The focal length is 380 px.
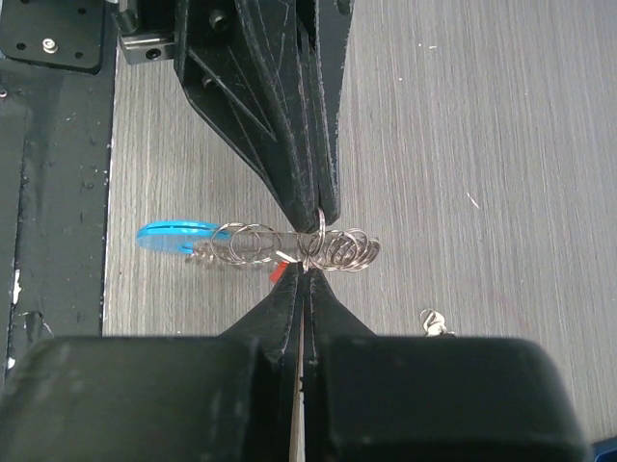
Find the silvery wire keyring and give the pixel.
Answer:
(246,245)

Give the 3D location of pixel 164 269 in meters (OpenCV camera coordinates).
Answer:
(-0.122, 0.033, 0.315)

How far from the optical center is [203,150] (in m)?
0.338

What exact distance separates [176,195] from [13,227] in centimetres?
12.1

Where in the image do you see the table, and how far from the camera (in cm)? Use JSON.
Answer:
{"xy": [482, 144], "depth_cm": 44.2}

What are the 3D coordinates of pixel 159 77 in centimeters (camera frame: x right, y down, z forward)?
(-13.4, -13.6, 33.3)

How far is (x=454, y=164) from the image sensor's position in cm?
42.5

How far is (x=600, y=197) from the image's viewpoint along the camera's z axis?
0.495m

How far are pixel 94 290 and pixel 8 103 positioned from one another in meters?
0.160

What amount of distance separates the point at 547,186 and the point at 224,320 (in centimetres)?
41.8

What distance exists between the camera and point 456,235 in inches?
16.28

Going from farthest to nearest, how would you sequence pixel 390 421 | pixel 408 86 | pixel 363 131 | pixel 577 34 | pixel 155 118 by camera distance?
pixel 577 34, pixel 408 86, pixel 363 131, pixel 155 118, pixel 390 421

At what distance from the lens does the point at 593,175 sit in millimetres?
497

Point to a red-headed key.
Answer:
[277,272]

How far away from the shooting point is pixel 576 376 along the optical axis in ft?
1.451

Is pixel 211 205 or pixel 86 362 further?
pixel 211 205

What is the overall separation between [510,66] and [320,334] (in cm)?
52.1

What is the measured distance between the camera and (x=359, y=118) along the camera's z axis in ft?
1.290

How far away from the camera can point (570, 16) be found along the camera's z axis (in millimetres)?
522

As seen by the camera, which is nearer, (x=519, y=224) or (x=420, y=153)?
(x=420, y=153)
